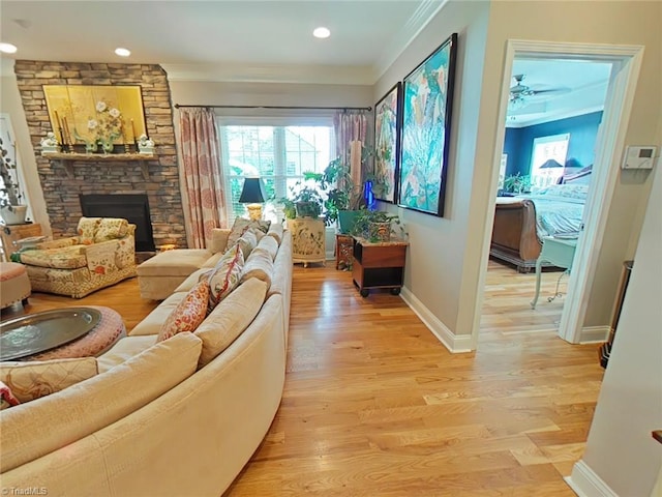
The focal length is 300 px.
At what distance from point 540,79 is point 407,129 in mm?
3326

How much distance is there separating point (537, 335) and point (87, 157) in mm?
5784

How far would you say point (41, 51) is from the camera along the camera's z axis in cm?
363

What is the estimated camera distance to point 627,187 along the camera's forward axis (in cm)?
216

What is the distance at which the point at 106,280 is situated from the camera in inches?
141

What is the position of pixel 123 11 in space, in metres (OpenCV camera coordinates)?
(-1.88, -2.15, 2.69)

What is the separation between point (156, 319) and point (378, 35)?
341cm

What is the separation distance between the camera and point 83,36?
3221 millimetres

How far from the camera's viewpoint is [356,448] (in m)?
1.49

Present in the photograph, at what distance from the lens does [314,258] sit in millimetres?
4426

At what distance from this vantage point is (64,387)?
3.13ft

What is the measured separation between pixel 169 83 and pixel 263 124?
136 centimetres

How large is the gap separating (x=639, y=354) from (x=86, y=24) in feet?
15.7

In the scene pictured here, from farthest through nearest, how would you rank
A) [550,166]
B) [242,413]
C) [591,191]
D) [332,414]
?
[550,166] → [591,191] → [332,414] → [242,413]

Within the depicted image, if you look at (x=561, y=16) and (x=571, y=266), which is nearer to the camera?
(x=561, y=16)

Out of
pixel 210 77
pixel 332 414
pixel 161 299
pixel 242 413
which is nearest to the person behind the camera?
pixel 242 413

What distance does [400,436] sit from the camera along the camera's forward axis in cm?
156

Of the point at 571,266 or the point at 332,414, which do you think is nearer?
the point at 332,414

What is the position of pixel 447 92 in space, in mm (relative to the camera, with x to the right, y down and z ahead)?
(871, -1165, 2217)

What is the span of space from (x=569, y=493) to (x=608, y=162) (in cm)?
209

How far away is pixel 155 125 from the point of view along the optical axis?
4246 mm

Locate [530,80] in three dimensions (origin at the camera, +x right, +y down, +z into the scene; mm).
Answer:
(3113, -2628, 4633)
